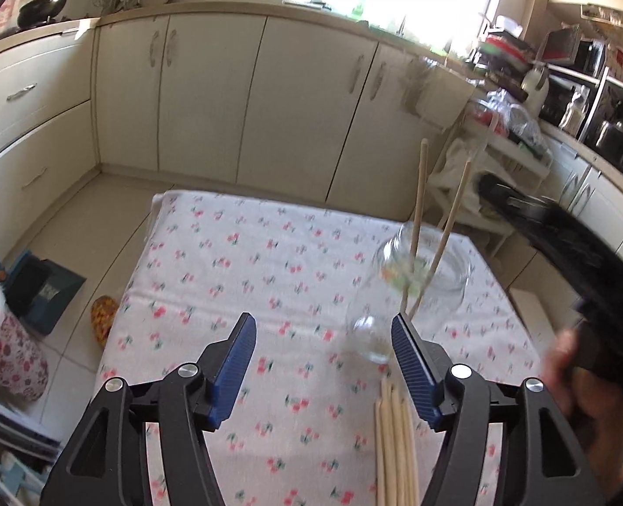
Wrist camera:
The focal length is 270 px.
<question>Am I right that the cherry-printed white tablecloth at (x=245, y=271) is closer to the camera than point (x=262, y=322), or not? Return a boolean.</question>
<answer>false</answer>
<question>How far into the scene is point (x=318, y=40), counting from the camera?</question>
<answer>26.0 in</answer>
<question>Which of the two, point (x=541, y=343) or point (x=380, y=455), is further from the camera?</question>
<answer>point (x=541, y=343)</answer>
<question>Which one is farther, camera-wise: point (x=276, y=68) or point (x=128, y=341)?</question>
<answer>point (x=276, y=68)</answer>
